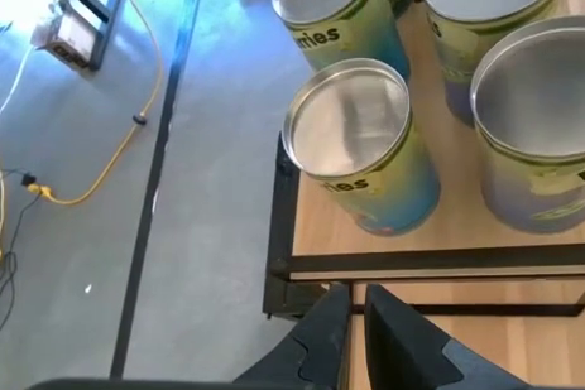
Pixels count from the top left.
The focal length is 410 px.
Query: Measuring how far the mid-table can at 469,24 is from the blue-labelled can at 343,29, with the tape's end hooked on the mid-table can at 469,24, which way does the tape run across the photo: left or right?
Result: left
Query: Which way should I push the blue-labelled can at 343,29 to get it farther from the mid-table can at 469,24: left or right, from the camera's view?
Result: left
